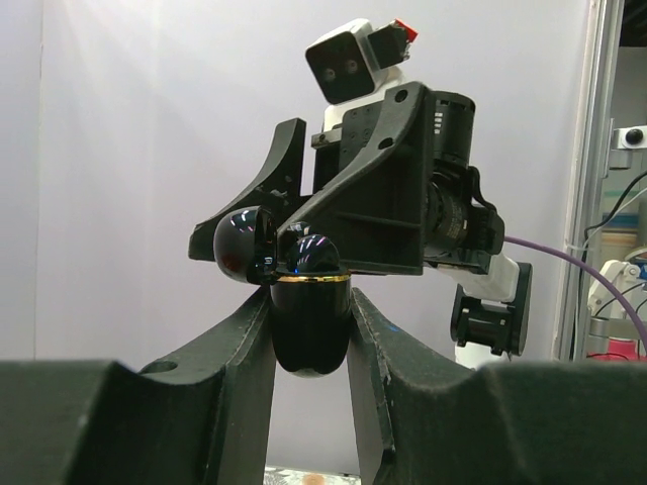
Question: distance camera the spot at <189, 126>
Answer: The distance from the camera to the spot at <189, 126> is 0.759 m.

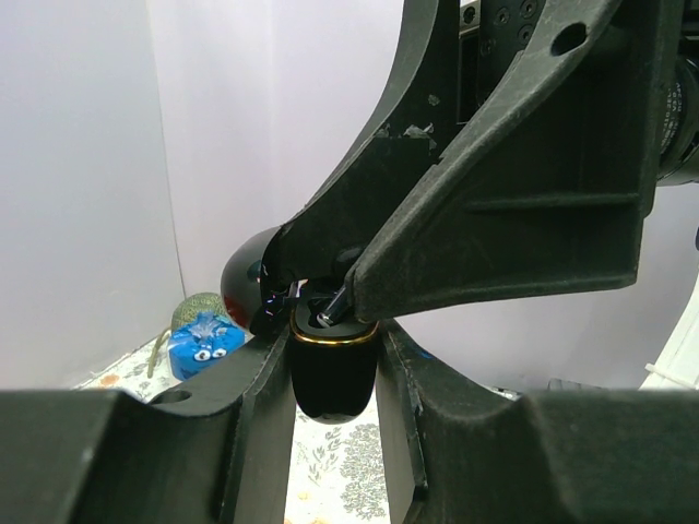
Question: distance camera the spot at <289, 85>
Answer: The distance from the camera to the spot at <289, 85> is 0.692 m.

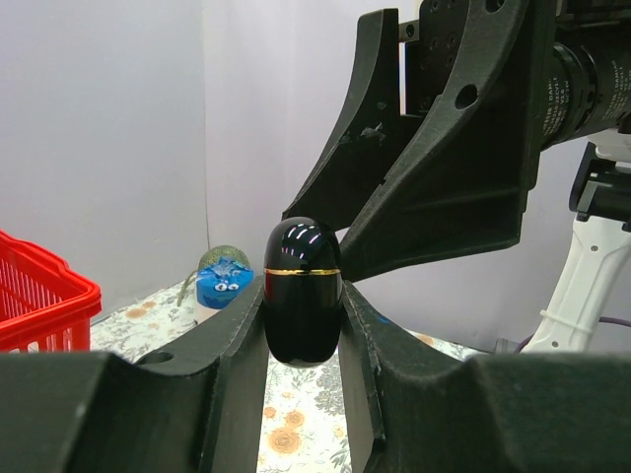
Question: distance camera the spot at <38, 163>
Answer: The distance from the camera to the spot at <38, 163> is 0.653 m.

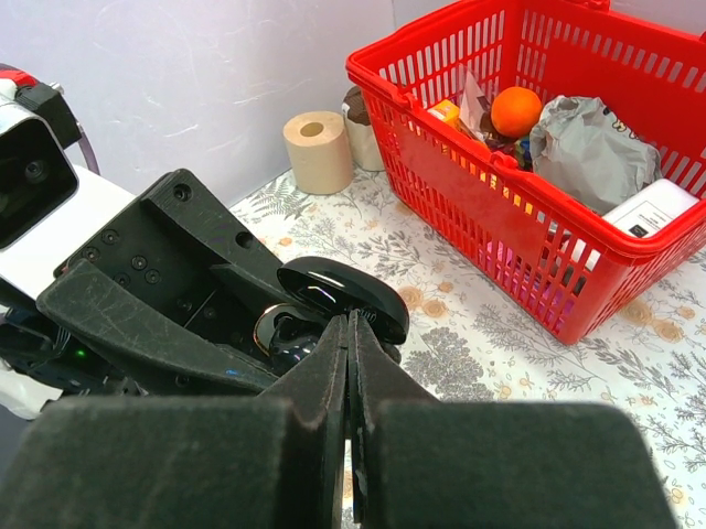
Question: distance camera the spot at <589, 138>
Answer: The distance from the camera to the spot at <589, 138> is 0.538 m.

